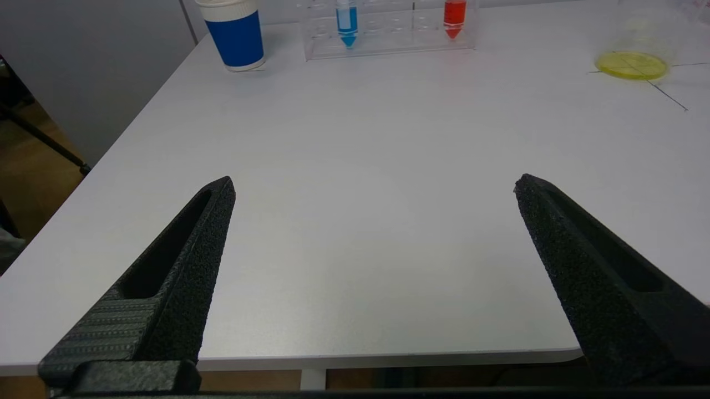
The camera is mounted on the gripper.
- point (312,28) rearward offset from point (201,250): 48.9 cm.
- distance from camera to the white tabletop located at (355,221): 29.5 cm.
- point (335,346) compared to point (627,361), nearer: Point (627,361).
- point (579,286) range from camera: 8.6 cm.
- line length point (201,250) to the white tabletop located at (355,221): 20.6 cm.
- spatial distance point (627,361) to point (287,184): 29.3 cm.
